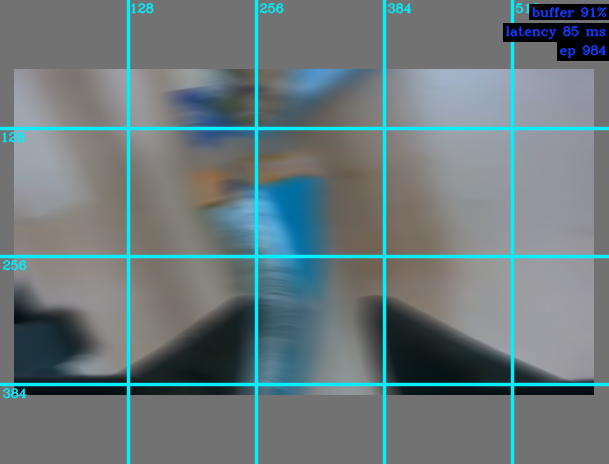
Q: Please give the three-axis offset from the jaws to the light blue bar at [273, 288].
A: 13 millimetres to the left, 11 millimetres up, 6 millimetres back
